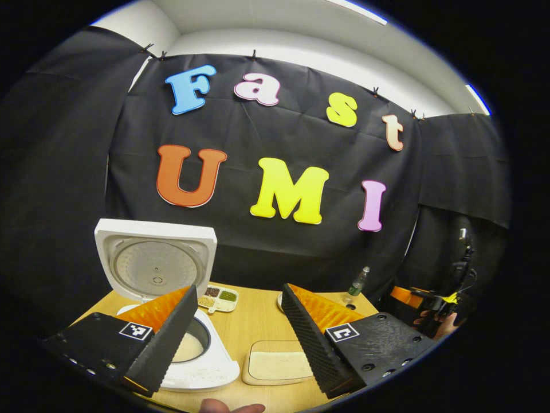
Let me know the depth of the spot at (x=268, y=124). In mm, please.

742 mm

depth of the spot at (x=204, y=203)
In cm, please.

71.6 cm

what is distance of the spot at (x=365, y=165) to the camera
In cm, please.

84.5 cm

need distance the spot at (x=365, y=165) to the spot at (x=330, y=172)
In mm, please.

213 mm

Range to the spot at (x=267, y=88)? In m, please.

0.711 m

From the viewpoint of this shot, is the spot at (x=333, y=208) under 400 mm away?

No

